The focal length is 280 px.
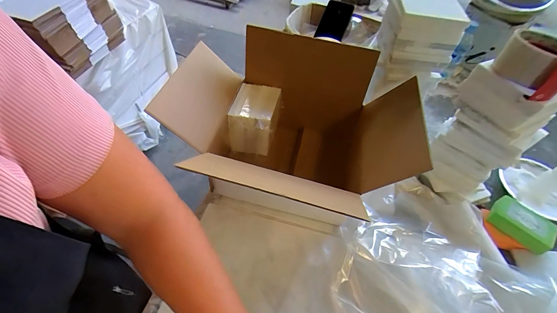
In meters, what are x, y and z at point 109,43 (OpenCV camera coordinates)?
(-0.634, -0.425, 1.068)

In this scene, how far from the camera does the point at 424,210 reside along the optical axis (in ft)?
1.68

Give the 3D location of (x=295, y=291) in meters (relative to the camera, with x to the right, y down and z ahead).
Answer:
(0.026, 0.211, 0.443)

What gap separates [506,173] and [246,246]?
0.53 meters

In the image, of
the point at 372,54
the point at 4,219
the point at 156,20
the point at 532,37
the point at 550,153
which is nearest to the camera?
the point at 4,219

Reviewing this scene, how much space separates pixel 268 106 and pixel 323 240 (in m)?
0.27

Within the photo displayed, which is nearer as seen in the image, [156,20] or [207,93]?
[207,93]

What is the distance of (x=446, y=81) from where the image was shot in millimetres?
770

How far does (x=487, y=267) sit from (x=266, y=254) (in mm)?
337

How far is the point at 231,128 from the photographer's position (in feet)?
1.80

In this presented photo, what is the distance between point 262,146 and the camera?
551mm

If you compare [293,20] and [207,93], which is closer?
[207,93]

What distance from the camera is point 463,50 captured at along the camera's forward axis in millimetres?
697

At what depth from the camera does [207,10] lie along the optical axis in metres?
1.95

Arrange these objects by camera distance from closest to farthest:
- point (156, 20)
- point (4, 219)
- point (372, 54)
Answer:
point (4, 219), point (372, 54), point (156, 20)

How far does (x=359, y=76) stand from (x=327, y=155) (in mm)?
185

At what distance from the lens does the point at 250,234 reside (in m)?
0.50

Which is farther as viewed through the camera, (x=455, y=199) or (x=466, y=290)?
(x=455, y=199)

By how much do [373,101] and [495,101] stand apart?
0.19 metres

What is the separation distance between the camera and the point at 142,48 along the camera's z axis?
1250 millimetres

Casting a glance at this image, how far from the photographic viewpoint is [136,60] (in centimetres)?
125.4

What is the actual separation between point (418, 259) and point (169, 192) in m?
0.36

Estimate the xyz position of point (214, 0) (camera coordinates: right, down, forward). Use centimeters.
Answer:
(-42.5, -104.2, 189.5)
